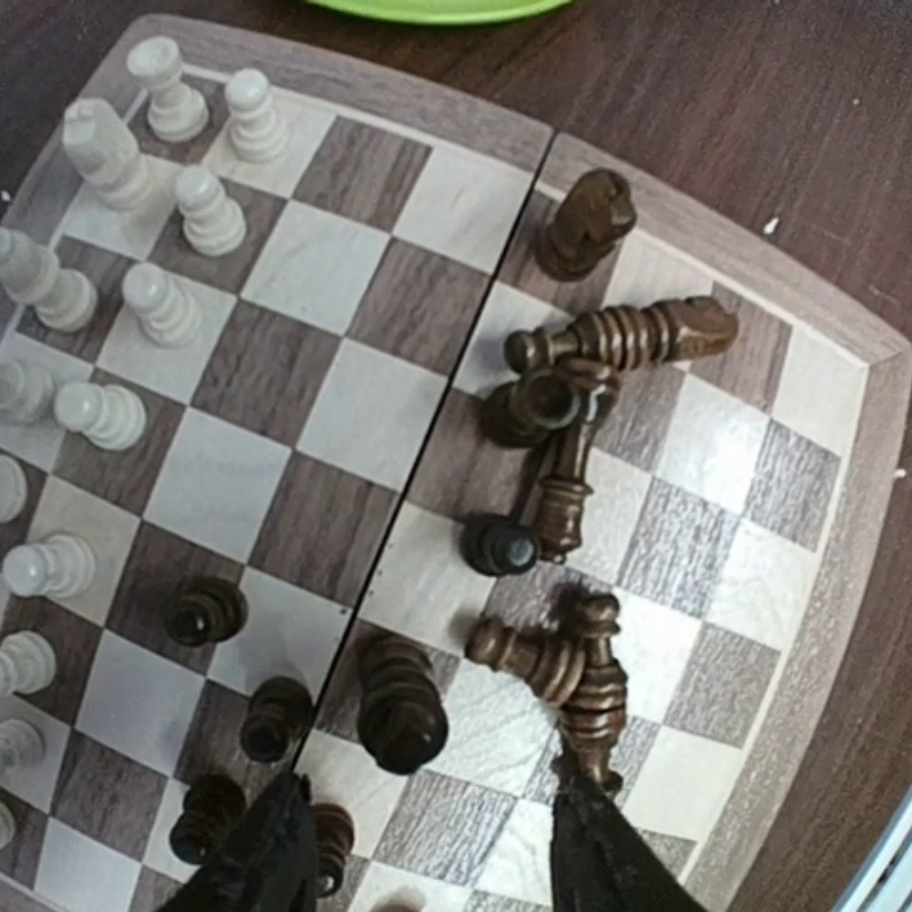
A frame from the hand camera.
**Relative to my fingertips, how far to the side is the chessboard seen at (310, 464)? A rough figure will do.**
0.03 metres left or so.

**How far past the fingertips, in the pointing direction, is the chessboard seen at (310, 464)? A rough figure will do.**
About 0.08 metres, forward only.

